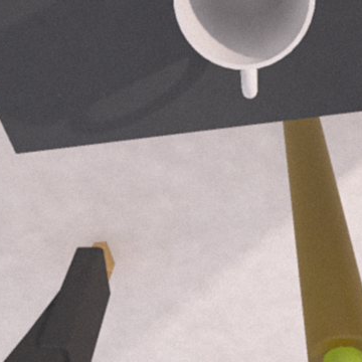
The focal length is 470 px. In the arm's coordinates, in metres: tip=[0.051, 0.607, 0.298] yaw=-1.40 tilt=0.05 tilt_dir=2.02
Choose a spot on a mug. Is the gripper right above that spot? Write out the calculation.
Mug: at (244, 31)
Spot straight below the gripper: (256, 4)
Offset right in the image ≈ -0.008 m
Offset up in the image ≈ -0.012 m
Image right, in the arm's axes = (cos(yaw), sin(yaw)) = (cos(-1.40), sin(-1.40)) = (0.170, -0.985)
Image up, in the arm's axes = (-sin(yaw), cos(yaw)) = (0.985, 0.170)
Move = offset right · image right + offset up · image up = -0.008 · (0.170, -0.985) + (-0.012) · (0.985, 0.170) = (-0.013, 0.006) m
Target = tip + move = (0.051, 0.607) + (-0.013, 0.006) = (0.038, 0.613) m
Length of the move = √((-0.013)² + 0.006²) = 0.014 m
Lined up (within 0.02 m)? 0.014 < 0.02, so yes
